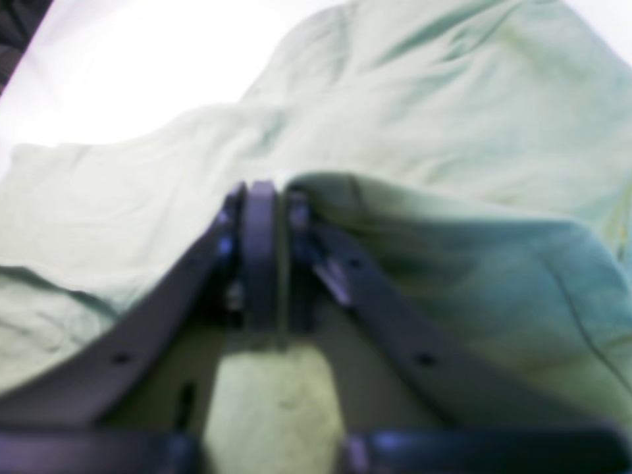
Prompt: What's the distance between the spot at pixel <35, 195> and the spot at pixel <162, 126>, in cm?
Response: Approximately 18.7 centimeters.

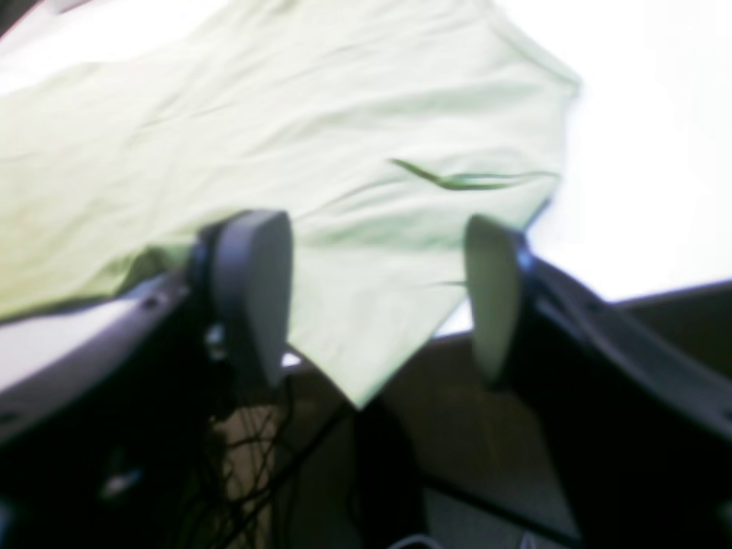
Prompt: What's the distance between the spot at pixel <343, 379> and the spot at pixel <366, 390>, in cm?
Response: Approximately 1.2 centimeters.

